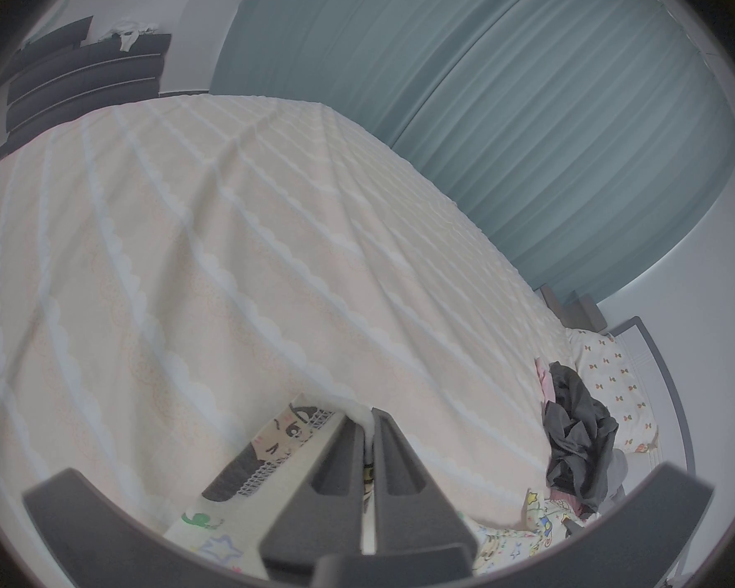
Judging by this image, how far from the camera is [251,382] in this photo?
140 millimetres

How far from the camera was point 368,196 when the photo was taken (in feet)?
1.356

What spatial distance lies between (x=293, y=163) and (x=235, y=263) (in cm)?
26.0

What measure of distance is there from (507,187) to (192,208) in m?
1.292

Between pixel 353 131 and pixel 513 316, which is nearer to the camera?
pixel 513 316

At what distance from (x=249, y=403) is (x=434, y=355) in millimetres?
215

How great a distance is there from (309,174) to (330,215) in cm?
11.5

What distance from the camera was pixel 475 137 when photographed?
876 millimetres

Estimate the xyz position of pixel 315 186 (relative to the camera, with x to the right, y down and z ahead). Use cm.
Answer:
(-8.5, -17.7, 32.8)

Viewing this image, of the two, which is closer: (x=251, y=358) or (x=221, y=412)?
(x=221, y=412)

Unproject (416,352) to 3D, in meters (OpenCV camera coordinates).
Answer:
(0.057, 0.068, 0.245)

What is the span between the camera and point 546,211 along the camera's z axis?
0.924 meters

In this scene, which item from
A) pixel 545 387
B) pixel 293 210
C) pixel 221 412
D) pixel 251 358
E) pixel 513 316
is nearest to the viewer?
pixel 221 412

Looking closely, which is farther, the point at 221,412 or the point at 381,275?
the point at 381,275

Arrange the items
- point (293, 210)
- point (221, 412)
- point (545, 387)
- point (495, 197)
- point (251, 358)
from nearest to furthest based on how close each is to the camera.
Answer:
point (221, 412) < point (251, 358) < point (293, 210) < point (545, 387) < point (495, 197)

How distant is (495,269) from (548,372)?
360 mm

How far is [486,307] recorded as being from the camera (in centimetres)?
44.2

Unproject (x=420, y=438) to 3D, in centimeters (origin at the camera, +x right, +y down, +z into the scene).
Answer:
(5.3, 14.4, 18.6)

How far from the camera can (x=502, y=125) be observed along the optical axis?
78.7cm

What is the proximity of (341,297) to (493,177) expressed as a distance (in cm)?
117.1

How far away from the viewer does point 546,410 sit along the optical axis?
1.130 feet

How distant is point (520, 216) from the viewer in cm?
100.0

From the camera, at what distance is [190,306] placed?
0.139 metres
